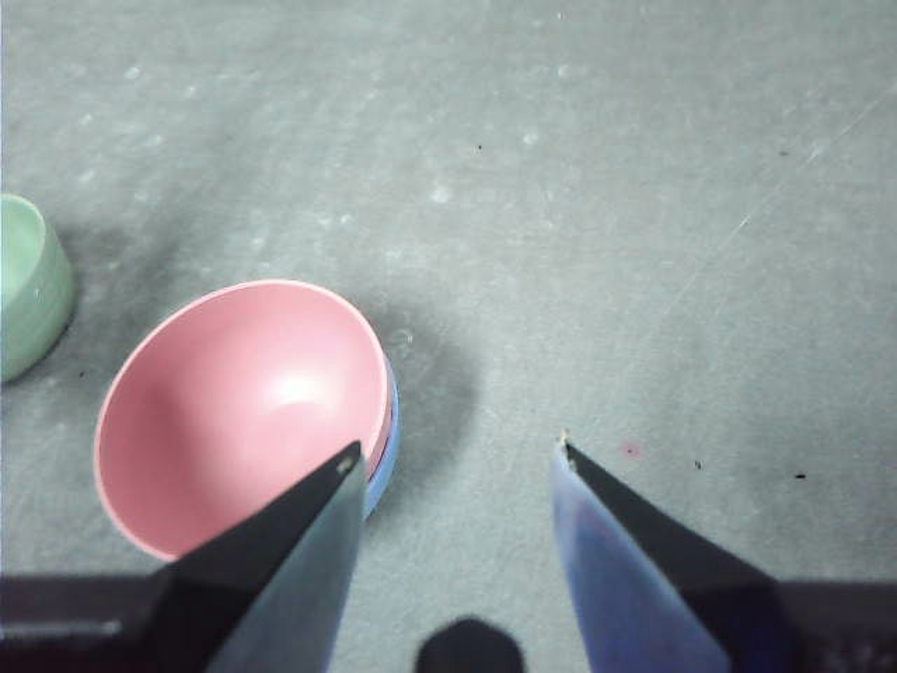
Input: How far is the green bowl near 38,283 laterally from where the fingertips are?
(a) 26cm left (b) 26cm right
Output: a
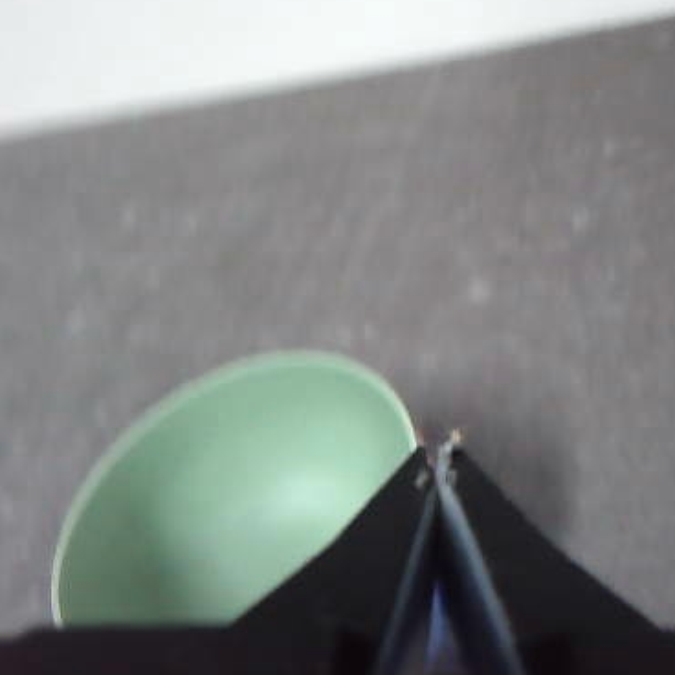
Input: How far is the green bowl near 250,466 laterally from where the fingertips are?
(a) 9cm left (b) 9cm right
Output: a
